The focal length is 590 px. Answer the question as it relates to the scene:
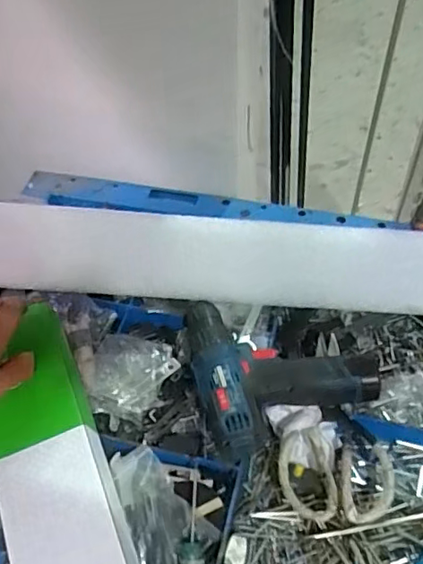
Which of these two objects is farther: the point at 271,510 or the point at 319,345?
the point at 319,345

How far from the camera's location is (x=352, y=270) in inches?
25.77

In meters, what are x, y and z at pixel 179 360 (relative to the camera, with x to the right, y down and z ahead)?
(-0.037, 0.092, 0.677)

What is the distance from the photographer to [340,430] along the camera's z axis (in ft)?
1.984

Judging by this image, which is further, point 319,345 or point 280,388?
point 319,345

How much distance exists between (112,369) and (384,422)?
29.3cm

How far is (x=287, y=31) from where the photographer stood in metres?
1.122

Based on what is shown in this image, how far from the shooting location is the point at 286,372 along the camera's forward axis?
1.894 ft

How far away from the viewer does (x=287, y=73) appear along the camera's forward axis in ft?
4.013

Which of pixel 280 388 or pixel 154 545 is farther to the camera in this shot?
pixel 280 388

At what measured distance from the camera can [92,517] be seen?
0.491m

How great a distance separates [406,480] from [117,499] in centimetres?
28.9

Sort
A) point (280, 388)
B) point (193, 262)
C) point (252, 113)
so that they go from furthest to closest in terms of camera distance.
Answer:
1. point (252, 113)
2. point (193, 262)
3. point (280, 388)

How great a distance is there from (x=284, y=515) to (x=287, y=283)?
247 millimetres

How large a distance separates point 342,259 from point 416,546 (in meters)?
0.300

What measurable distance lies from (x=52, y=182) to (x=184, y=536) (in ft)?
1.792

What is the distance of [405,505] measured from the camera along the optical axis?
566 millimetres

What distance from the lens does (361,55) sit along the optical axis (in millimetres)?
2505

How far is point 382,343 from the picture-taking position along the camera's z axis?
0.691m

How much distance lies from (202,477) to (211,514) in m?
0.041

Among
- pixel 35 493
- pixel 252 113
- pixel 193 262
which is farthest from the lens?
pixel 252 113

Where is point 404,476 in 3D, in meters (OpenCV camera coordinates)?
(0.196, 0.198, 0.585)

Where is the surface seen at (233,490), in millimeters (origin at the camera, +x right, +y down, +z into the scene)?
(21, 203, 561)
